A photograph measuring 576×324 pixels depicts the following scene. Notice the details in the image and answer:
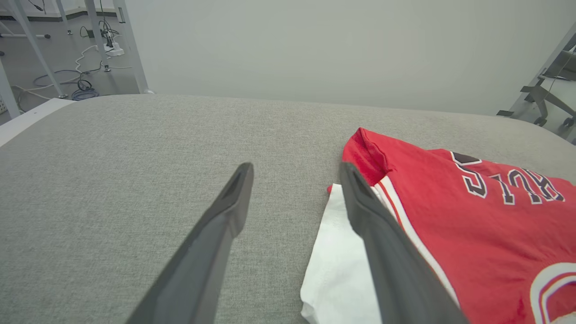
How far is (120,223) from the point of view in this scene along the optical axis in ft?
0.630

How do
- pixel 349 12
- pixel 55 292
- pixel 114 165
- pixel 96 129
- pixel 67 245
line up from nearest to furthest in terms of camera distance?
pixel 55 292, pixel 67 245, pixel 114 165, pixel 96 129, pixel 349 12

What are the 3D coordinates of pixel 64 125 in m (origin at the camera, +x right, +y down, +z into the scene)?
(-0.320, -0.042, 0.302)

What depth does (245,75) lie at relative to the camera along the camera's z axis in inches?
24.44

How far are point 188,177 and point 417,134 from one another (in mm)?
355

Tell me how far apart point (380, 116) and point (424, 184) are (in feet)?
0.702

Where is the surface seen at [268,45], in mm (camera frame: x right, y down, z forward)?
(-48, -286, 568)

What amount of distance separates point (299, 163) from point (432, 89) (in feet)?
2.029

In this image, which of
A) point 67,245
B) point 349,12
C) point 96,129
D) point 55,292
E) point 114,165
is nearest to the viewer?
point 55,292

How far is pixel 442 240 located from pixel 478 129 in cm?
34.6

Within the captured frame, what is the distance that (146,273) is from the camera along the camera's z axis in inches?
6.50

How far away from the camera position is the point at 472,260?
18.9 cm

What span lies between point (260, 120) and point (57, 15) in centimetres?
310.8

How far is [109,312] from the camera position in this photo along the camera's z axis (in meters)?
0.145

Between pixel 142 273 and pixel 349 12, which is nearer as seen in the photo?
pixel 142 273

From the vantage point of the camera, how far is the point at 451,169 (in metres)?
0.234

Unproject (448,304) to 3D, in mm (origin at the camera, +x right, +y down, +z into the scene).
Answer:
(38, 36, 50)

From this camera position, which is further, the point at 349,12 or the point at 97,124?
the point at 349,12

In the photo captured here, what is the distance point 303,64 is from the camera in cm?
60.3

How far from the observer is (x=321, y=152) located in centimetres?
29.2

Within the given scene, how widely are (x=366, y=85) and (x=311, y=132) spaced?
1.368 feet

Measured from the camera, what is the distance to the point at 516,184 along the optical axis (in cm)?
23.1

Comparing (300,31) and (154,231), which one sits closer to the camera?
(154,231)
